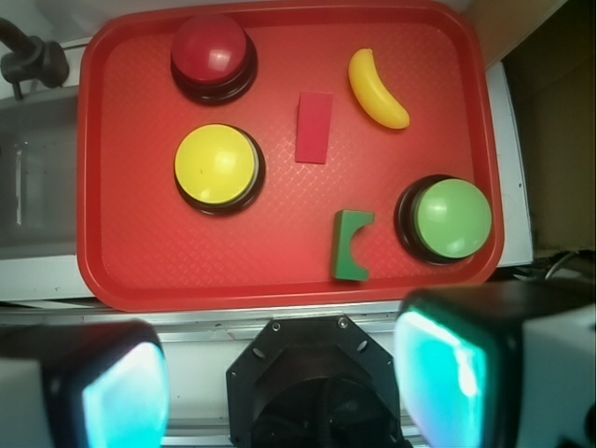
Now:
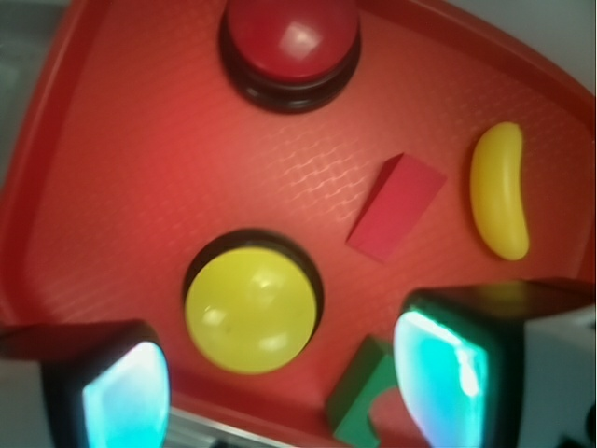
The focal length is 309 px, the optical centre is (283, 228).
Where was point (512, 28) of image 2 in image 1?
out of view
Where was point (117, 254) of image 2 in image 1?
[160, 225]
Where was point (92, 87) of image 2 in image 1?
[110, 134]
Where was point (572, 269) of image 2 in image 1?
[458, 118]
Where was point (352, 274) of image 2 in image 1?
[308, 179]
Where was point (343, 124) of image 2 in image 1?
[264, 94]
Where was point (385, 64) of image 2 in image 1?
[275, 51]
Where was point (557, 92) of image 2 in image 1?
[391, 17]
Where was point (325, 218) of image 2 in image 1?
[276, 152]
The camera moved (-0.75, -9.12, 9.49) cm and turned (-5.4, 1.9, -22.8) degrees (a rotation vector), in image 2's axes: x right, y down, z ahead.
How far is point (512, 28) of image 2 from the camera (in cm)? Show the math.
Same point in image 1: out of view, so can't triangulate
Estimated depth ~ 17.7 cm
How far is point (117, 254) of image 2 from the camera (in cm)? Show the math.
Same point in image 1: (160, 225)
Lens distortion: small
With the camera's turn undone = (160, 225) rotated by (5.4, -1.9, 22.8) degrees = (163, 145)
Disparity in y = 145 - 254 = -109 px
Pixels from centre = 145 - 228 = -83 px
Depth = (focal length * move down - pixels from centre * move ahead) / disparity = (309 * (-9.12) - (-83) * 9.49) / (-109) = (-2818.08 - (-787.67)) / (-109) = -2030.41 / (-109) = 18.6 cm
